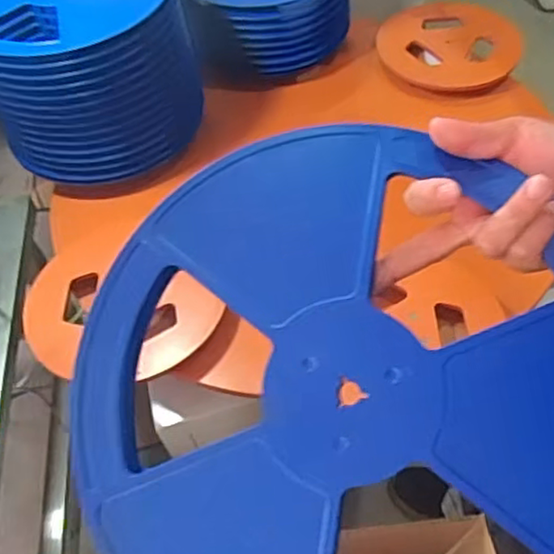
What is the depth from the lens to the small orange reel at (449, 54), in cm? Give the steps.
Opposite edges: (375, 48), (522, 48)
Physical span across the line of sight: about 28.1 cm
Apparent span = 522 - 375 = 147 px
Focal length: about 650 px
Depth = focal length * physical span / apparent span = 650 * 28.1 / 147 = 124.3 cm
